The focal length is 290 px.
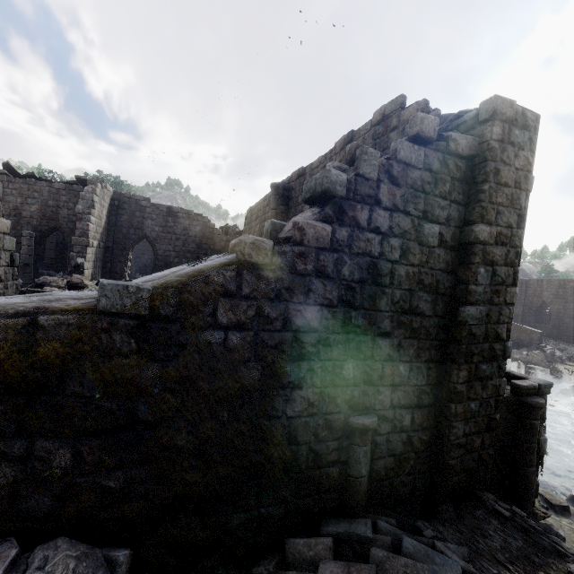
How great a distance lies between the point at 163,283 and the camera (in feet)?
11.6

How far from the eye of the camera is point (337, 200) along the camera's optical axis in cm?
430

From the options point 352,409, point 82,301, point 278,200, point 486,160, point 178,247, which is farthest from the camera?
point 178,247

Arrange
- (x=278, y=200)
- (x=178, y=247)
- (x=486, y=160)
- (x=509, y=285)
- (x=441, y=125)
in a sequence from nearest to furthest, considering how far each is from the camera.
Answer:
(x=486, y=160)
(x=509, y=285)
(x=441, y=125)
(x=278, y=200)
(x=178, y=247)

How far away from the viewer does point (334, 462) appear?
454cm

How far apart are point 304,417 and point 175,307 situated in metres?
2.48

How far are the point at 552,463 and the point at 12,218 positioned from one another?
32319 mm

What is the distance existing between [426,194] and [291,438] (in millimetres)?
4508

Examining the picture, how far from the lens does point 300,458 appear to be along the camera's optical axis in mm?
4297

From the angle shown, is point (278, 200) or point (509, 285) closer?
point (509, 285)

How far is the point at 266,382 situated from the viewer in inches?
157

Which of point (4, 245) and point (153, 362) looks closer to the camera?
point (153, 362)

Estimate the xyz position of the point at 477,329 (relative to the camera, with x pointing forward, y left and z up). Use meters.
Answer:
(5.19, -3.45, -0.77)

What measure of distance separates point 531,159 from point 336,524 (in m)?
7.18

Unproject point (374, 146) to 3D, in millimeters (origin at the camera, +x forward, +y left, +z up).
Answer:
(8180, -2492, 4000)

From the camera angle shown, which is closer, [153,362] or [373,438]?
[153,362]

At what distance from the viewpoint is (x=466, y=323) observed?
5027 mm

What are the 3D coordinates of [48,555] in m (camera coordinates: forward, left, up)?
(2.79, 2.32, -2.62)

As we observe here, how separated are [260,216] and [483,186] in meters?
13.9

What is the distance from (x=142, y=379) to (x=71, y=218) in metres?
20.9

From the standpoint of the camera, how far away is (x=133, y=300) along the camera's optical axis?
333 cm

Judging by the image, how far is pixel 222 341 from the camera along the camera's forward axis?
147 inches

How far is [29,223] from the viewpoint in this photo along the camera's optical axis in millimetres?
18281
